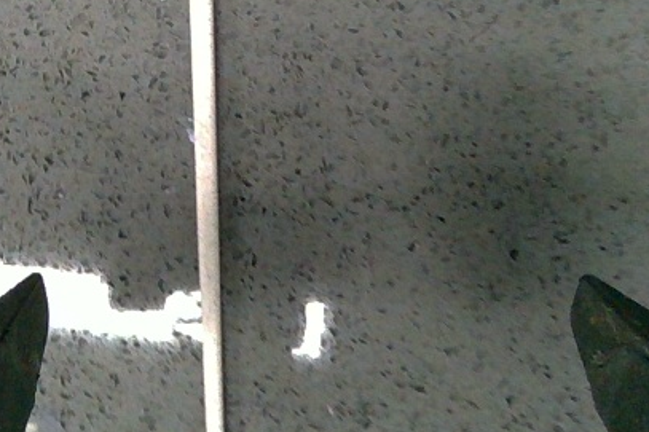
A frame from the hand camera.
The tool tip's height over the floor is 0.077 metres.
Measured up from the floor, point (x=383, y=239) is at 0.000 metres.
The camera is 0.178 metres above the floor.
